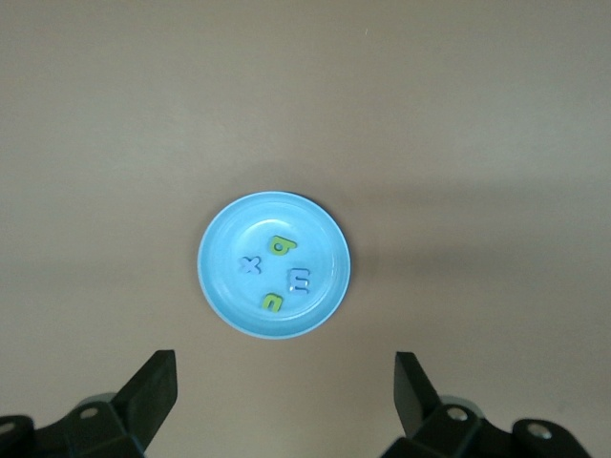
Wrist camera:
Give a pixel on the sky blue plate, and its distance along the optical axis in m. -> (219, 285), 0.51 meters
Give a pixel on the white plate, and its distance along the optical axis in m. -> I can't spot any white plate.
